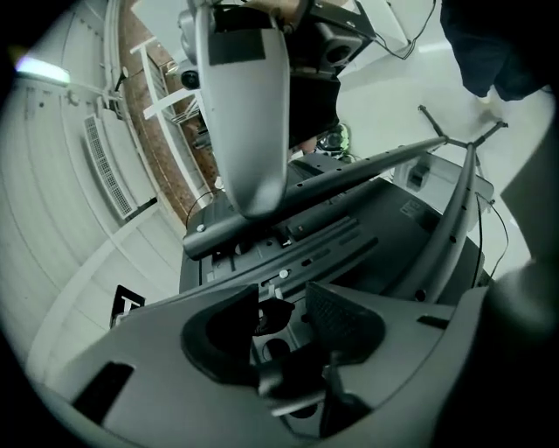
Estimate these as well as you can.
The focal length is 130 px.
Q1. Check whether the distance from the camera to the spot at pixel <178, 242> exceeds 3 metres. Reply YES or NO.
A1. NO.

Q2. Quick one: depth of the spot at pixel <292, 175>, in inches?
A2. 18.8 inches.

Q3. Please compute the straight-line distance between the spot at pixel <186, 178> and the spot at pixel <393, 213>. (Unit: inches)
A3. 62.3 inches.

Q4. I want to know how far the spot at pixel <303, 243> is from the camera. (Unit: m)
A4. 0.188 metres.

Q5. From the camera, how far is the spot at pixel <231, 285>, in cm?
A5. 16.5 centimetres.

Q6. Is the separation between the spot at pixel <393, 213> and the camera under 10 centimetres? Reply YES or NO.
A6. NO.

